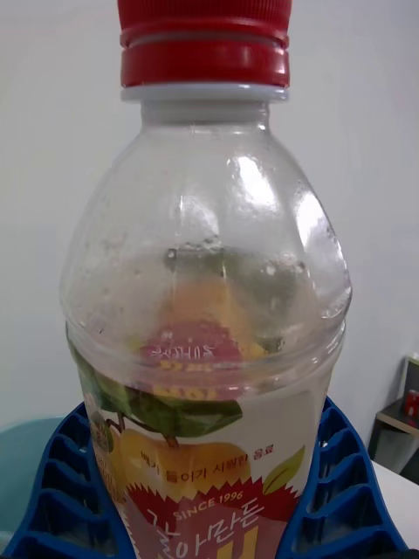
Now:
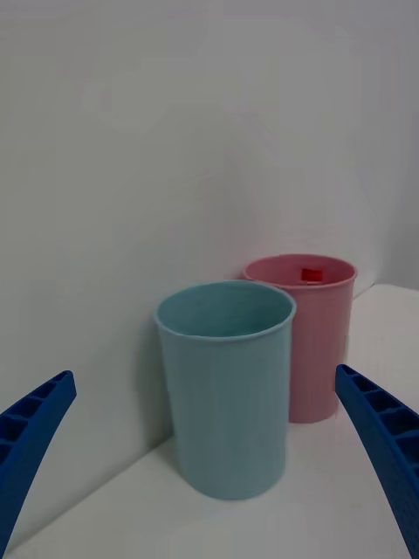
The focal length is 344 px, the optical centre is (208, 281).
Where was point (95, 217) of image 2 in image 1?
out of view
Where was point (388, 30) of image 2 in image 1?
[348, 193]
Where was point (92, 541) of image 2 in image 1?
out of view
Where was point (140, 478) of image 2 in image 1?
out of view
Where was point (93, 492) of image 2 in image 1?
out of view
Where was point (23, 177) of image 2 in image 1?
out of view
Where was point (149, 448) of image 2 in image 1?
out of view
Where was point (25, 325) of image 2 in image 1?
out of view
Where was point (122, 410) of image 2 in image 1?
out of view
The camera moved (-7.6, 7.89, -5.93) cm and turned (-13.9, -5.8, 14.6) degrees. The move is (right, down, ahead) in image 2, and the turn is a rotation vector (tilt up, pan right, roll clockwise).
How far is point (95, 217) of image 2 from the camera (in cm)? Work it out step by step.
Match in image 1: out of view, so can't triangulate
Estimated depth ~ 37.3 cm
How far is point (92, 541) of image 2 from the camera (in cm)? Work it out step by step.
Match in image 1: out of view, so can't triangulate
Estimated depth ~ 37.6 cm
